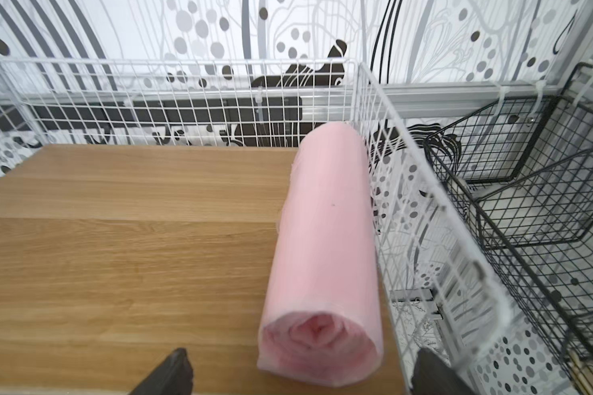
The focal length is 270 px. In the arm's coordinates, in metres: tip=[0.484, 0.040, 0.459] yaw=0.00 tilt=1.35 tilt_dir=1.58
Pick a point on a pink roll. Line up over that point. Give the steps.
Pink roll: at (326, 251)
Where the gripper would land: (304, 384)
Gap right in the picture ≈ 0.010 m
Gap up in the picture ≈ 0.031 m
Picture right, in the arm's axes = (cos(yaw), sin(yaw)) = (cos(0.00), sin(0.00)) = (1.000, 0.000)
Picture up, in the arm's axes = (-sin(yaw), cos(yaw)) = (0.000, 1.000)
Move = gap right × picture right + gap up × picture up = 0.010 × (1.000, 0.000) + 0.031 × (0.000, 1.000) = (0.010, 0.031) m
Goal = tip + move = (0.484, 0.040) + (0.010, 0.031) = (0.494, 0.071) m
Length of the move = √(0.010² + 0.031²) = 0.033 m
Lined up before the move (within 0.02 m)? 0.033 ≥ 0.02, so no
